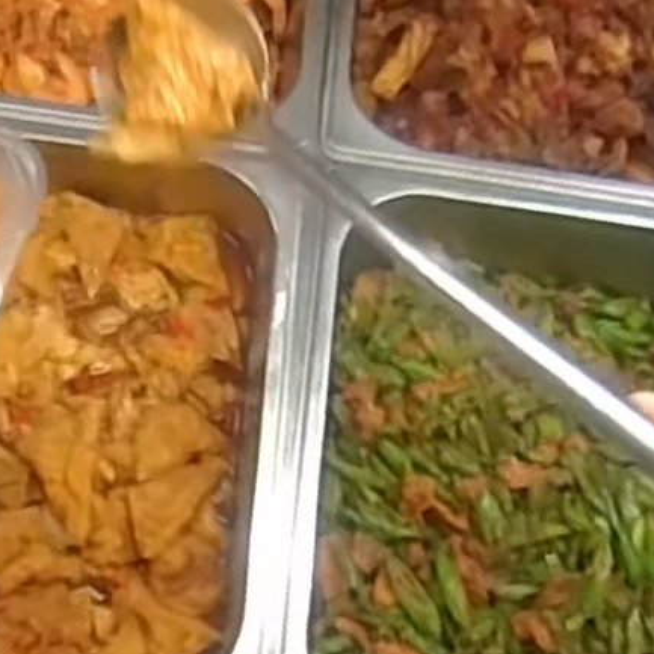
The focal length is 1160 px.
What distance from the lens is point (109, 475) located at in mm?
627

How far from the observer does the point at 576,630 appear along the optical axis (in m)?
0.636

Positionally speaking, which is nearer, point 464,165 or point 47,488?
point 47,488

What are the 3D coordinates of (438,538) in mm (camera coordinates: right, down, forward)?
(57, 109, 624)

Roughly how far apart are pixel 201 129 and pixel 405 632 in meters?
0.289

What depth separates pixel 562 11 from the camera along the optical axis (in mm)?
766

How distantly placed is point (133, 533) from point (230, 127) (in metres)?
0.248

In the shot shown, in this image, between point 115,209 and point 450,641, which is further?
point 115,209

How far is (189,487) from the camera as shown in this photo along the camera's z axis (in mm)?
638

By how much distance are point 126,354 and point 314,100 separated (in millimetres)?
188

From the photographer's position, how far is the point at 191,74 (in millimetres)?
476

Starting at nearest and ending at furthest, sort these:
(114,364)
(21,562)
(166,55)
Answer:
(166,55), (21,562), (114,364)

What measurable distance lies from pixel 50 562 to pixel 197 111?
0.263 metres

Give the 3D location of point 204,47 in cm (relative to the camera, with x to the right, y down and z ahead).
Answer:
(-5.1, -11.6, 47.2)

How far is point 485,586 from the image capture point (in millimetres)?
619

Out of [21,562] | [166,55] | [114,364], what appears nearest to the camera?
[166,55]

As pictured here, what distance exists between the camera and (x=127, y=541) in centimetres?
61.9

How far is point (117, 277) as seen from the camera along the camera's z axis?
2.248 feet

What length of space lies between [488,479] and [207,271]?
0.203m

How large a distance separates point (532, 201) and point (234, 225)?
0.176 meters

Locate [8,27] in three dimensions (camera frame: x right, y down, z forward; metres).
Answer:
(-0.204, -0.192, 0.718)

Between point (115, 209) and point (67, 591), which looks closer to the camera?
point (67, 591)

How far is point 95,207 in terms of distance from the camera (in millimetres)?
688
